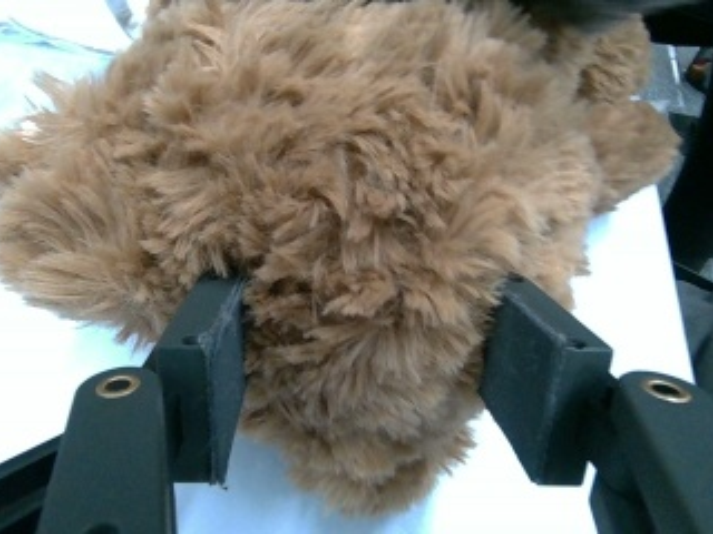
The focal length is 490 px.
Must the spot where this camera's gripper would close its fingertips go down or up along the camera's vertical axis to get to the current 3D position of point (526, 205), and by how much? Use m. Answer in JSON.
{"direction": "up", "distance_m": 0.019}

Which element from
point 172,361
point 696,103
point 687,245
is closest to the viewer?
point 172,361

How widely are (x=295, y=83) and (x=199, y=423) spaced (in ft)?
0.21

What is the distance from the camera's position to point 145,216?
94mm

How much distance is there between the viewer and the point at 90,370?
169 mm

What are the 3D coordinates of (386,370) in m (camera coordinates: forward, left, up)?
(0.091, -0.005, -0.019)

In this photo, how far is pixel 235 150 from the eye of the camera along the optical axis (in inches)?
3.55

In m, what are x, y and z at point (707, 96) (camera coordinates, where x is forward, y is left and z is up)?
(0.380, -0.259, 0.127)

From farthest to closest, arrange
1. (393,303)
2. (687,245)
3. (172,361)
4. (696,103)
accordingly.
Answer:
(696,103) → (687,245) → (393,303) → (172,361)

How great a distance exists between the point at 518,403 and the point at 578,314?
0.13m

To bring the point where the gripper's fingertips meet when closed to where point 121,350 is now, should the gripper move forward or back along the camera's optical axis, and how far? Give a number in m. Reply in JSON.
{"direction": "forward", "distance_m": 0.061}

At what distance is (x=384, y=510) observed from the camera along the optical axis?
0.364ft

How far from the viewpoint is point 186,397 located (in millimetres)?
69

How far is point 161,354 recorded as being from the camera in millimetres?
68

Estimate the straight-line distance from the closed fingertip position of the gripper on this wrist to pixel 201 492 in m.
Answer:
0.09

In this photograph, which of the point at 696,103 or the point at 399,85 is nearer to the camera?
the point at 399,85

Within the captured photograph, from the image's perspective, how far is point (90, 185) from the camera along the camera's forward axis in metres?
0.10

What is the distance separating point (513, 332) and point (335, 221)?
3.7 centimetres

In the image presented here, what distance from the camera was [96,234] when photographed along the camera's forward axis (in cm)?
10.0

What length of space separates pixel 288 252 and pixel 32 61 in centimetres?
27.6

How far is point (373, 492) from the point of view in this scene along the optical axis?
0.353 feet

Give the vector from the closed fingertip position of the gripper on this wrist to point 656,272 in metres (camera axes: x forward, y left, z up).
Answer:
(0.101, -0.127, 0.005)

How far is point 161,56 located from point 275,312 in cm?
6.3

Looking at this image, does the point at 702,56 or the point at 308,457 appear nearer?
the point at 308,457

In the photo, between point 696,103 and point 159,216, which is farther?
point 696,103

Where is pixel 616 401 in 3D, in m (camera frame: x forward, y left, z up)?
(0.069, -0.035, -0.019)

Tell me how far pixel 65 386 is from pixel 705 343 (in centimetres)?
35.9
